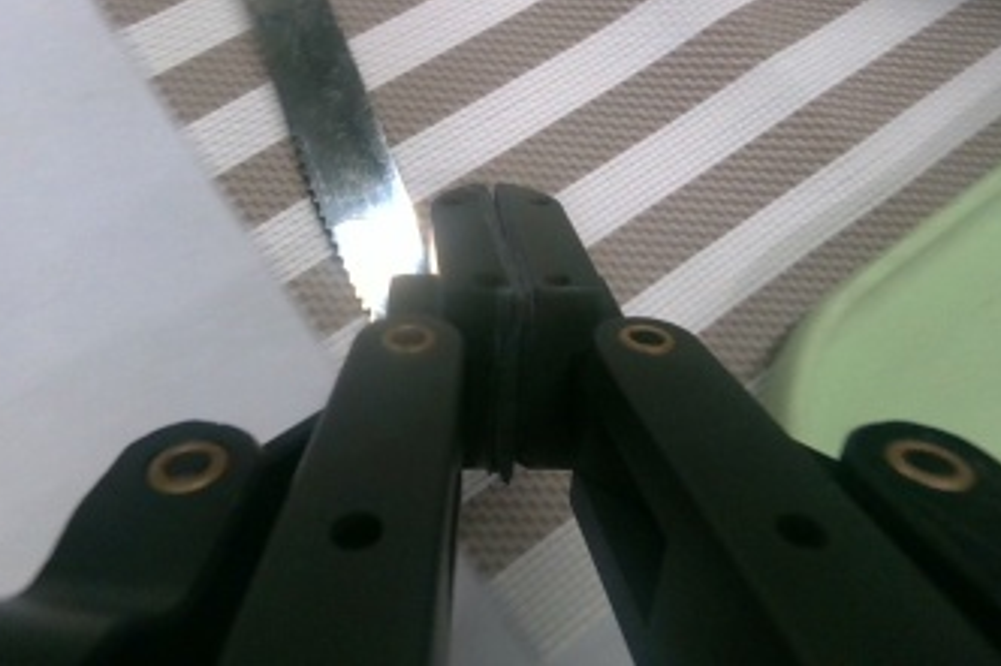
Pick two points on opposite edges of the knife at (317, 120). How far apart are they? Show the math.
Real size ~ 1.5 cm
Edge pixels: (290, 132), (368, 101)
Size in the image = sqrt((368 - 290)**2 + (132 - 101)**2) = 84 px
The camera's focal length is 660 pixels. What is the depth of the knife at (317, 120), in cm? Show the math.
Depth = focal length * real size / size in the image = 660 * 1.5 / 84 = 11.8 cm
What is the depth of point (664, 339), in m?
0.077
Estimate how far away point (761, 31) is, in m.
0.126
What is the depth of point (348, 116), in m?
0.114
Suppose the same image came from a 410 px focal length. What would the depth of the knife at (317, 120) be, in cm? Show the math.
Depth = focal length * real size / size in the image = 410 * 1.5 / 84 = 7.3 cm
